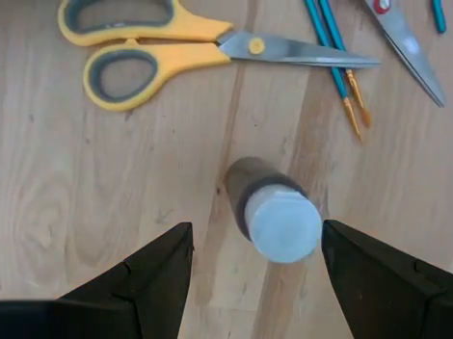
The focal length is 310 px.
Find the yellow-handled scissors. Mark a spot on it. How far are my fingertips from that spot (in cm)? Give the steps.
Where the fingertips would meet: at (255, 231), depth ≈ 11.0 cm
Yellow-handled scissors: at (226, 43), depth ≈ 19.1 cm
Forward = object depth − fingertip depth = 19.1 − 11.0 = 8.1 cm
Right of the fingertips ≈ -1.0 cm
Down from the fingertips ≈ -10.0 cm
Total distance = √(forward² + right² + down²) = √(8.1² + (-1.0)² + (-10.0)²) = 12.9 cm
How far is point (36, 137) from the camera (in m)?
0.197
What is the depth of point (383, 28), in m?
0.198
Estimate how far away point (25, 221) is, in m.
0.207
